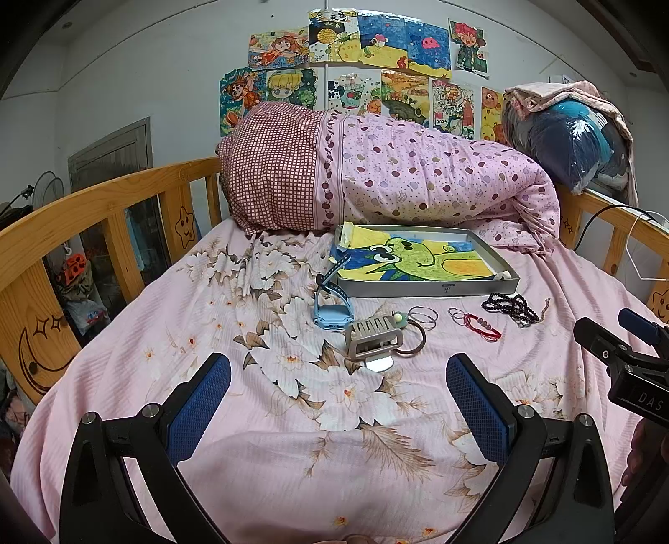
Point (159, 378) is it farther from camera than point (426, 341)?
No
Point (295, 340) is it farther from camera than point (435, 239)?
No
Point (492, 317) is it farther from camera than point (232, 404)?
Yes
What is the distance between point (426, 341) and point (295, 340), measured point to point, in cm?
16.9
